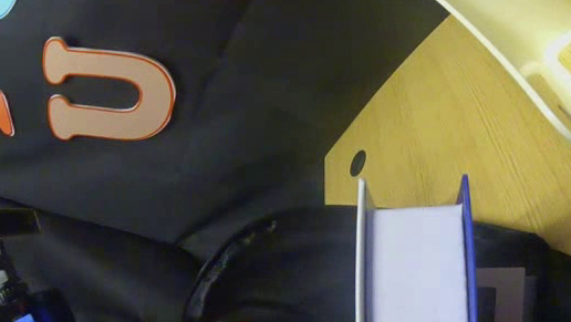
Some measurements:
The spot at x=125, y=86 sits 0.63 meters from the camera.
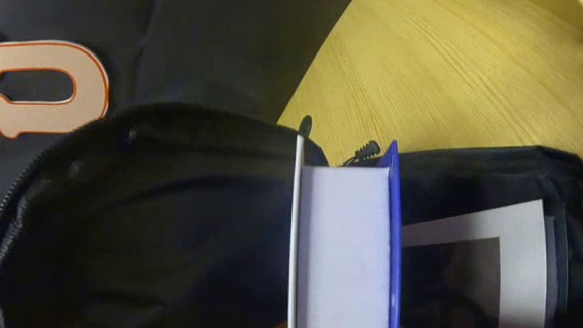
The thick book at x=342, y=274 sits 0.10 meters from the camera.
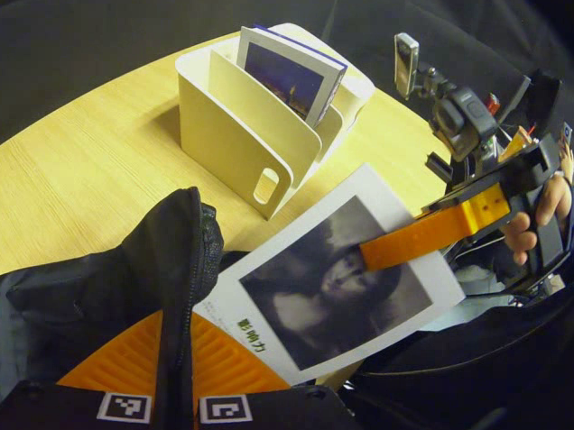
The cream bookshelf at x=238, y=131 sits 0.37 meters from the camera.
